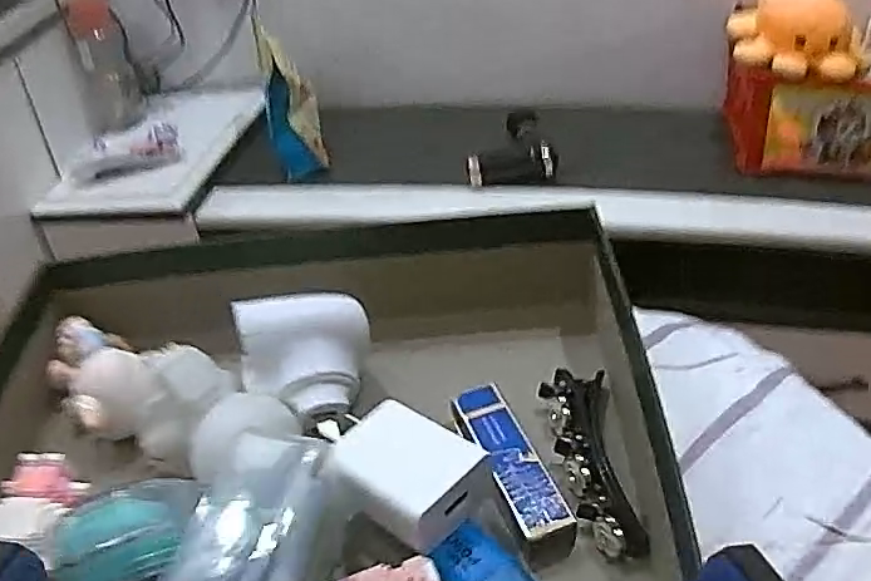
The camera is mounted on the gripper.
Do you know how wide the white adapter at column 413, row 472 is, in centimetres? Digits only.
5.3
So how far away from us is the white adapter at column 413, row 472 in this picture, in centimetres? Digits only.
26.3
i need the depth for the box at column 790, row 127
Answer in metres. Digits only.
0.954
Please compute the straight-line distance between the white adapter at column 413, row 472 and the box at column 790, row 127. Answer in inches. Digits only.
38.1
